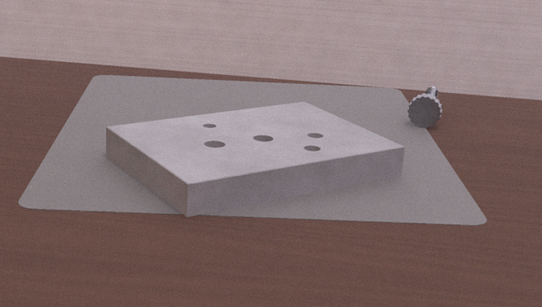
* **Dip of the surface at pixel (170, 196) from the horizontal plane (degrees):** 90 deg
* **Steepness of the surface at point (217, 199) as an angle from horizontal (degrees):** 90 deg
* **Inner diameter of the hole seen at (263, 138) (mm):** 13 mm
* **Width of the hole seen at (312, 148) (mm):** 10 mm
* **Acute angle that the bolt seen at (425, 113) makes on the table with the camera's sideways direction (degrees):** 75 deg
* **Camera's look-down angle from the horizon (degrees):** 19 deg
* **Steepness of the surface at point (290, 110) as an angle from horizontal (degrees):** 0 deg
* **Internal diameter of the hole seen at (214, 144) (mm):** 13 mm
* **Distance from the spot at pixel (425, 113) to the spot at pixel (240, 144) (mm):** 175 mm
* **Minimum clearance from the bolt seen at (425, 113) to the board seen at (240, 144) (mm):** 72 mm
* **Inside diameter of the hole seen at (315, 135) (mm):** 10 mm
